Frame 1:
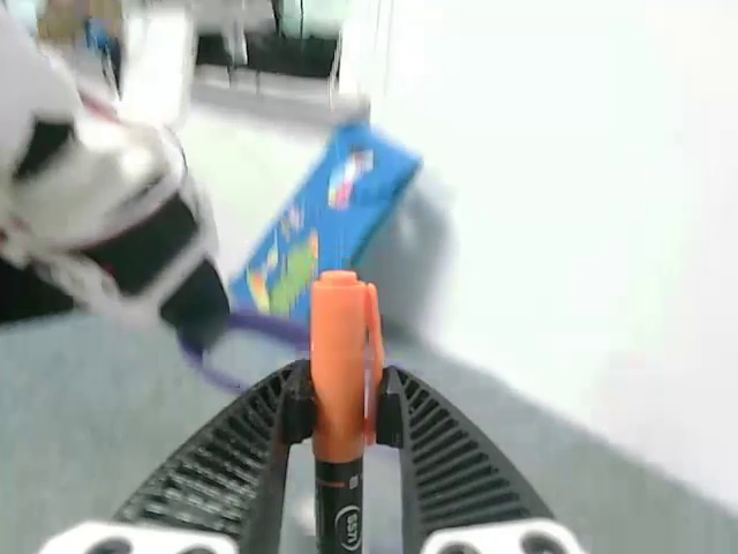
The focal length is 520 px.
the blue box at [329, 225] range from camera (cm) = 62
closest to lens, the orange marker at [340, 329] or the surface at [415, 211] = orange marker at [340, 329]
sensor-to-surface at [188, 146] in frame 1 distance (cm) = 106
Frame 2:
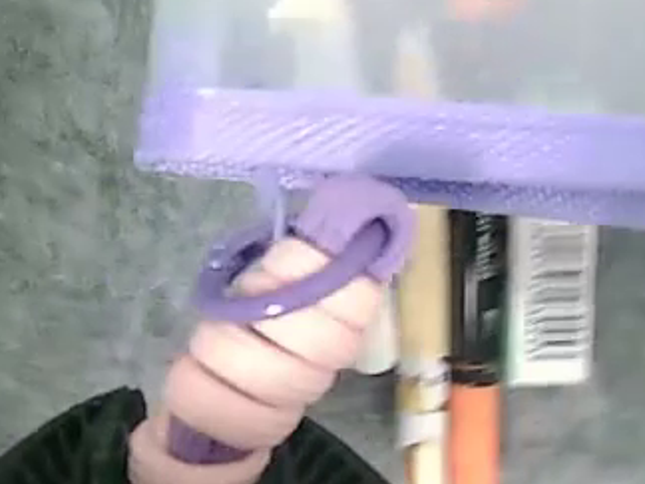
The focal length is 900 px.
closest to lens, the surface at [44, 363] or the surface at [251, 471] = surface at [251, 471]
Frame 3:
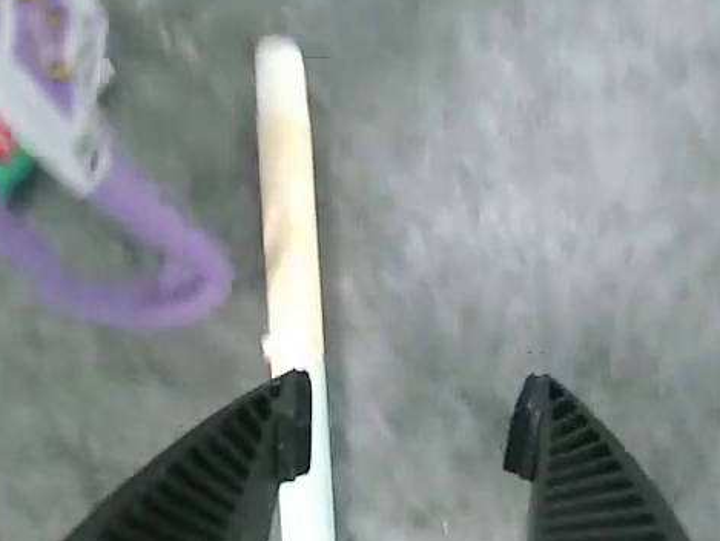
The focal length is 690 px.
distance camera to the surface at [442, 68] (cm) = 17
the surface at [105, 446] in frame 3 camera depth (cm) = 17
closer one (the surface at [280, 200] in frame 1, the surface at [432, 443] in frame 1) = surface at [432, 443] in frame 1
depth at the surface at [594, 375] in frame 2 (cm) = 21
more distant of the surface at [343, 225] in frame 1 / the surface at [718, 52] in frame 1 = surface at [343, 225] in frame 1
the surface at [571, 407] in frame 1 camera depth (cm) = 53
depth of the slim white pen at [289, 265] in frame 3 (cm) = 16
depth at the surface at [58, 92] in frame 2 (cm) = 19
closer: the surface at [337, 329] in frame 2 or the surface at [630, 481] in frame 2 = surface at [337, 329] in frame 2
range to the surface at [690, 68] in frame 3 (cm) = 17
